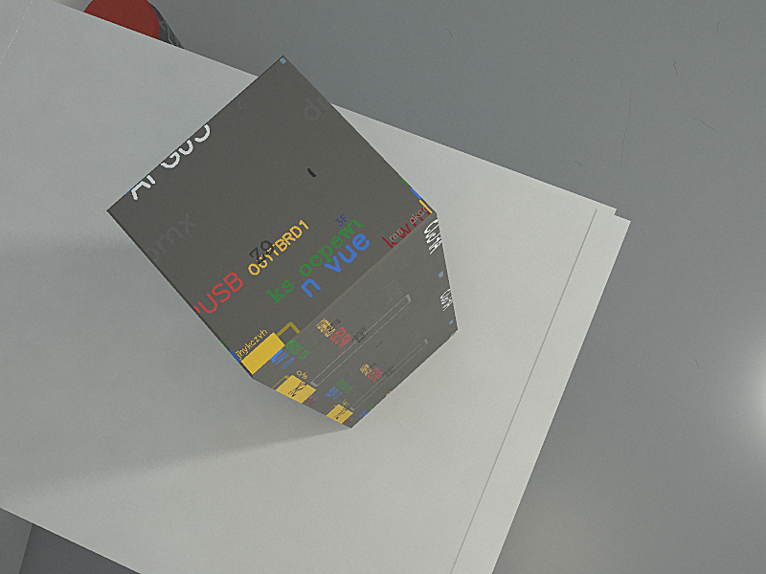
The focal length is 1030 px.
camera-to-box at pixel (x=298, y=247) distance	29.8 cm
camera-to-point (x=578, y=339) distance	49.9 cm
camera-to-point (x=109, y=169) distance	54.2 cm
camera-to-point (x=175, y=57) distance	55.1 cm
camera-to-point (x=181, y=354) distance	51.8 cm
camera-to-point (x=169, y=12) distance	90.7 cm
